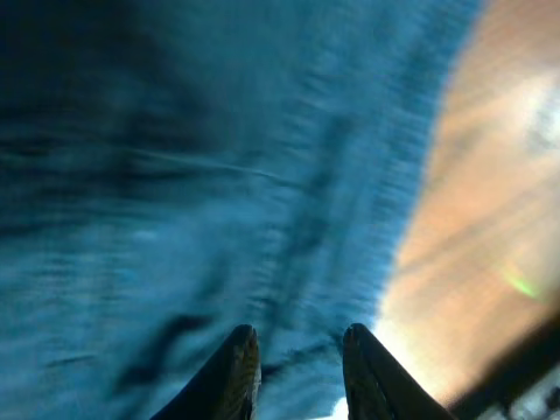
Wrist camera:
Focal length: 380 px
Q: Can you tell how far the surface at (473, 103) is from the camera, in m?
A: 0.194 meters
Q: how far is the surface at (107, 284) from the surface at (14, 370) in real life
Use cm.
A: 4.9 centimeters
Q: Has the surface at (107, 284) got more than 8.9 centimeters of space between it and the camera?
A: yep
